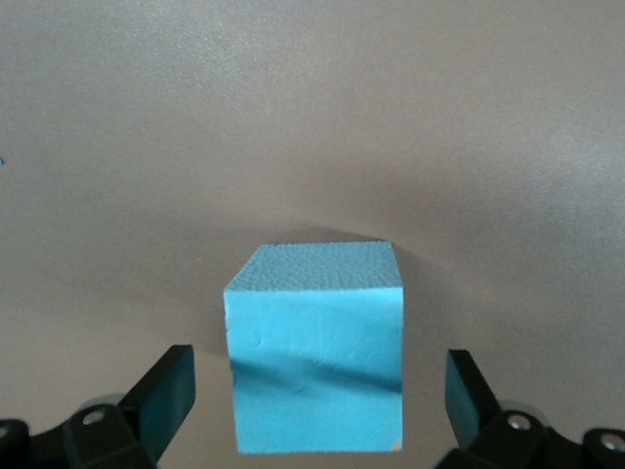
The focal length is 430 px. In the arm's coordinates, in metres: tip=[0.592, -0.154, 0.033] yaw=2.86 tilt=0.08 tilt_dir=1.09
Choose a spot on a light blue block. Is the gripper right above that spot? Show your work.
Light blue block: at (318, 354)
Where the gripper would land: (320, 370)
Gap right in the image: about 0.001 m
Gap up in the image: about 0.018 m
Image right, in the arm's axes = (cos(yaw), sin(yaw)) = (cos(2.86), sin(2.86)) = (-0.961, 0.278)
Image up, in the arm's axes = (-sin(yaw), cos(yaw)) = (-0.278, -0.961)
Move = gap right * image right + gap up * image up = 0.001 * (-0.961, 0.278) + 0.018 * (-0.278, -0.961) = (-0.006, -0.017) m
Target = tip + move = (0.592, -0.154) + (-0.006, -0.017) = (0.586, -0.171) m
Distance to move = sqrt((-0.006)^2 + (-0.017)^2) = 0.018 m
Lined up (within 0.02 m)? 0.018 < 0.02, so yes
